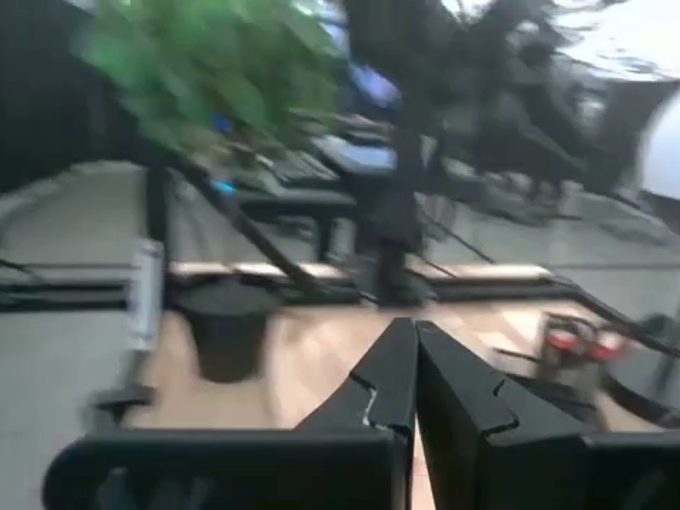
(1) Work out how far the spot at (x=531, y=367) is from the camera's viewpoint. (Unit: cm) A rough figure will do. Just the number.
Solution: 60
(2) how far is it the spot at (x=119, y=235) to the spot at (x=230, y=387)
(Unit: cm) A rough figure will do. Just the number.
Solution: 274
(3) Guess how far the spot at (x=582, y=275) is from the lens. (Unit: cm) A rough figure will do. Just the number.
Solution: 341
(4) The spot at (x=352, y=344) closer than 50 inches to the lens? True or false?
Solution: true
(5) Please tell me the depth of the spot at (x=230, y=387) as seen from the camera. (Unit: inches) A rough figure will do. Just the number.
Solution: 21
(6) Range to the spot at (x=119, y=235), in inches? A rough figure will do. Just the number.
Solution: 117
